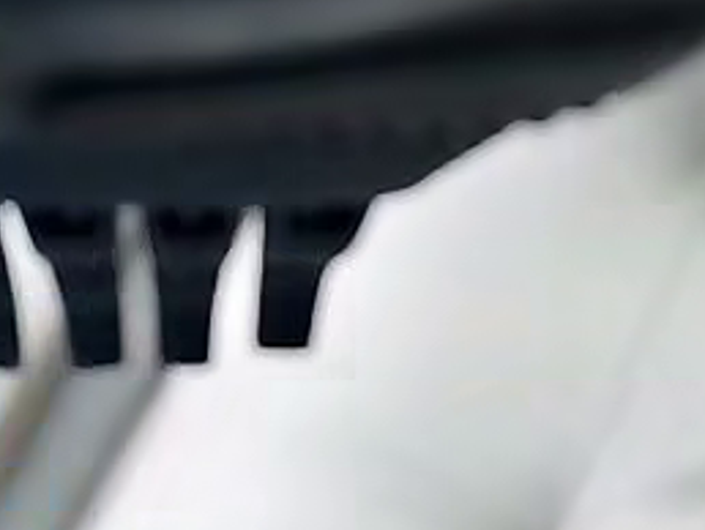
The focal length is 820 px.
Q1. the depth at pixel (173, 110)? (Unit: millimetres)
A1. 56 millimetres

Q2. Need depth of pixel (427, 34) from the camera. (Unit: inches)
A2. 2.2 inches

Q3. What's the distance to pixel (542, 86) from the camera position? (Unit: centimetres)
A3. 6.3 centimetres

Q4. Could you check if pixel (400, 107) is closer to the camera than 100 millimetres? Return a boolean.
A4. true

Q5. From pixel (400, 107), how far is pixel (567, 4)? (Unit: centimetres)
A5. 1.2 centimetres

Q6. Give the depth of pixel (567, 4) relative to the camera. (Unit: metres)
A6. 0.057 metres

